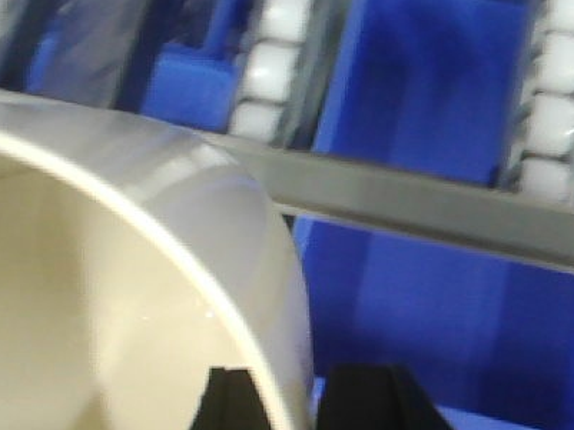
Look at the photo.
The picture puts the surface at (473,365) at a depth of 85cm.
The distance from the surface at (570,393) to the white bin at (33,333) is 74cm.
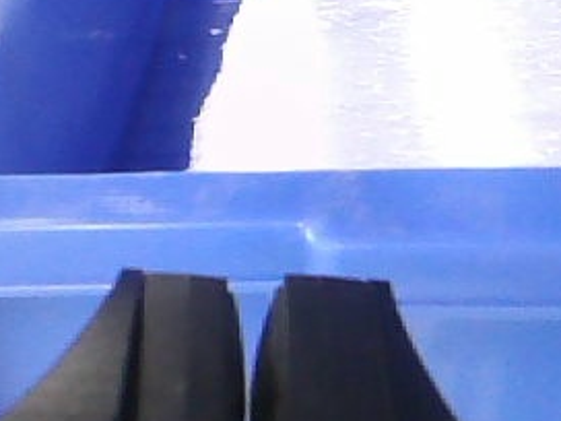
The picture puts the foam slab at (535,67) at a depth of 39cm.
The distance from the surface at (194,31) to the foam slab at (535,67) is 25cm.
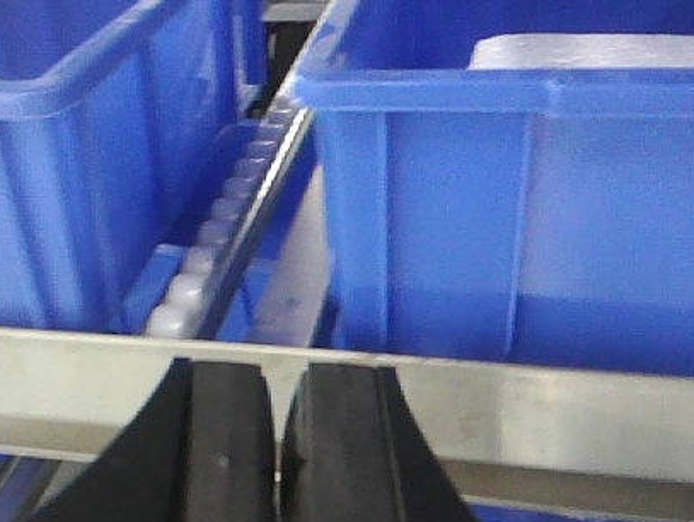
The picture puts the steel bar at (618,418) at a depth of 46cm.
The distance from the steel bar at (618,418) to the surface at (135,208) is 32cm.
